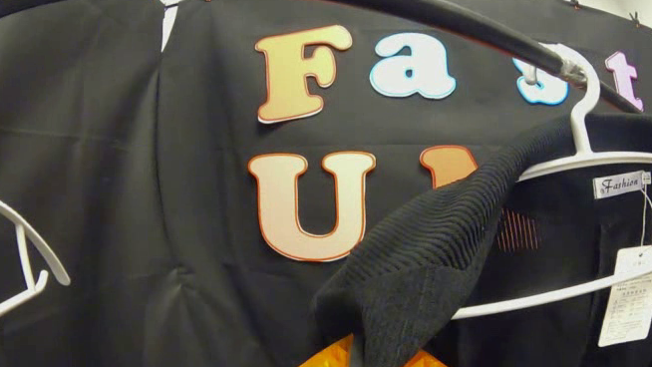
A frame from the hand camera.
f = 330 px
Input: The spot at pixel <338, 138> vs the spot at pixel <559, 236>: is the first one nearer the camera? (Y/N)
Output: N
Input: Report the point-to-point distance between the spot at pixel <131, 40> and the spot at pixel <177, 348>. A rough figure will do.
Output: 41 in
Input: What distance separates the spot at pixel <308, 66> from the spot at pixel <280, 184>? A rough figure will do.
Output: 15 in
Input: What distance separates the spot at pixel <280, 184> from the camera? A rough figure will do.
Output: 32 in
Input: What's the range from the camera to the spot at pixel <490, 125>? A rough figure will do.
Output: 29 in
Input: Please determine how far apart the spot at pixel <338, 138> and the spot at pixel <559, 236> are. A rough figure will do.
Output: 27 in
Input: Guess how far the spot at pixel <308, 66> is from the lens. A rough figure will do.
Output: 34 in
